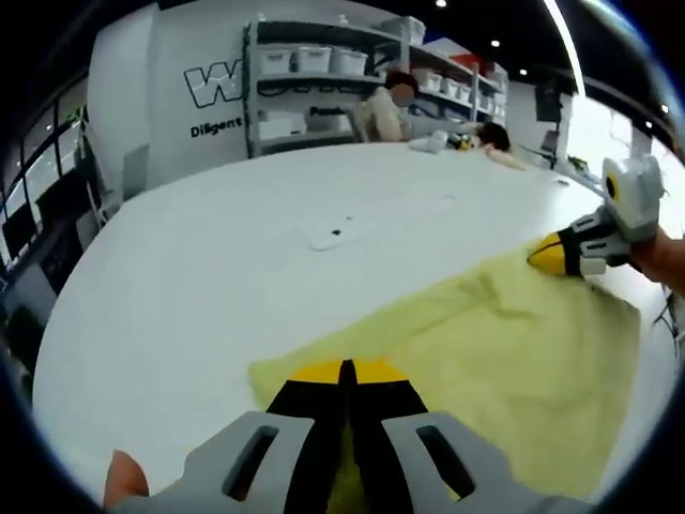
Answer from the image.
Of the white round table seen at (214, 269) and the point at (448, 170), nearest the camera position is the white round table seen at (214, 269).
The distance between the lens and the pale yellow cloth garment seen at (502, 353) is 10.9 centimetres.
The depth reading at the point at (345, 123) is 191.3 centimetres.
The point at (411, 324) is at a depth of 14.0 centimetres.
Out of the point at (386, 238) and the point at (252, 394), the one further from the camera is the point at (386, 238).
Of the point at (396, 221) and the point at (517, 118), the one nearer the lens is the point at (396, 221).
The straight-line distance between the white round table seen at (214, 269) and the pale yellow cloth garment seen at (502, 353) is 24.7 centimetres.
